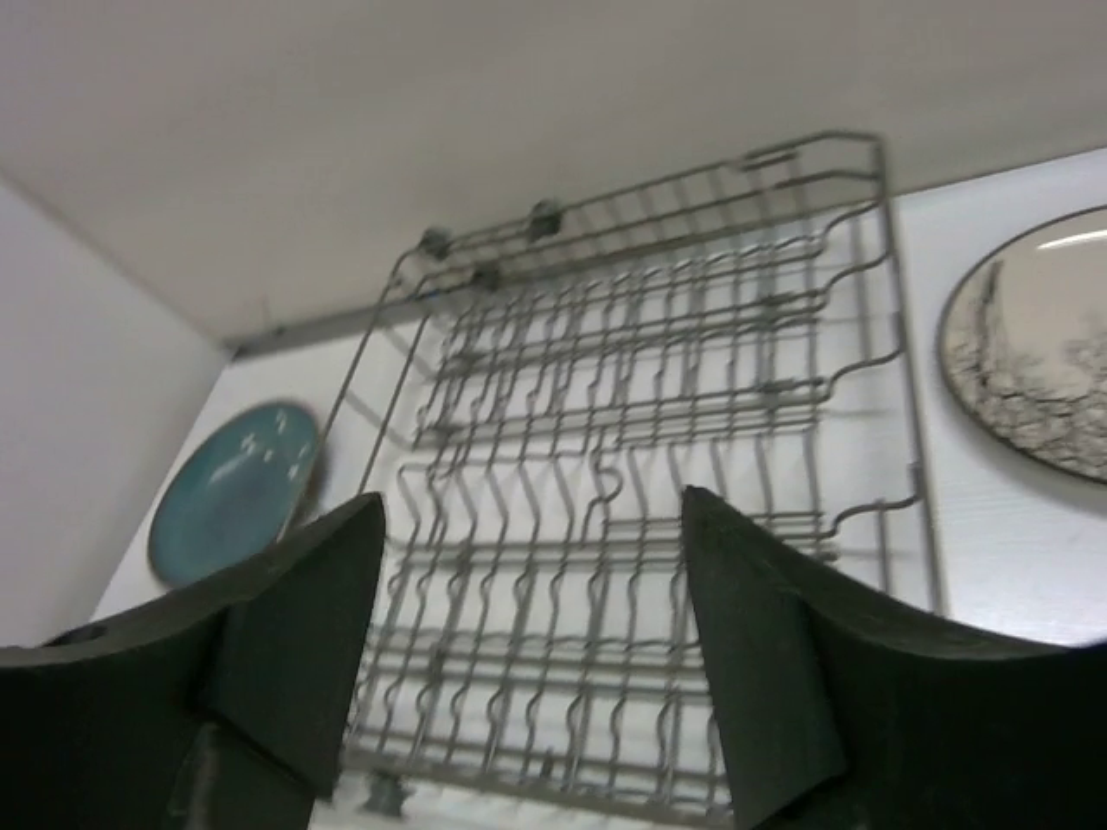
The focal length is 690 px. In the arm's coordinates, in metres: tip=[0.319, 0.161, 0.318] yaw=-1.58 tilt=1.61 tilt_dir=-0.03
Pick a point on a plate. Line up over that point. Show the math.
Plate: pixel (1024, 320)
Going straight down, the gripper lands at: (796, 803)
Gap right in the image ≈ 0.211 m
Gap up in the image ≈ 0.256 m
Image right, in the arm's axes = (cos(yaw), sin(yaw)) = (cos(-1.58), sin(-1.58)) = (-0.009, -1.000)
Image up, in the arm's axes = (-sin(yaw), cos(yaw)) = (1.000, -0.009)
Move = gap right · image right + gap up · image up = 0.211 · (-0.009, -1.000) + 0.256 · (1.000, -0.009) = (0.254, -0.213) m
Target = tip + move = (0.319, 0.161) + (0.254, -0.213) = (0.573, -0.052) m
Distance to move = √(0.254² + (-0.213)²) = 0.331 m
Lined up before moving (within 0.02 m)? 0.331 ≥ 0.02, so no
